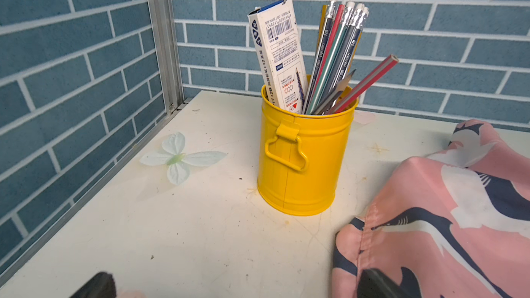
Is the gripper to the left of the fabric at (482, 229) in the image? Answer: Yes.
From the tips of the fingers, how far forward along the approach axis is the fabric? In cm, please. Answer: Approximately 10.0 cm.
